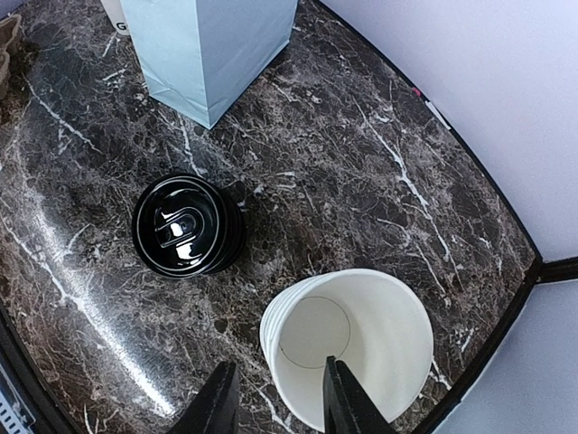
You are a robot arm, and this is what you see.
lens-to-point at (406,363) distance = 6in
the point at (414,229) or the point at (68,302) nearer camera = the point at (68,302)
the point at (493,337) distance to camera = 15in
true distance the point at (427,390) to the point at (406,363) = 11in
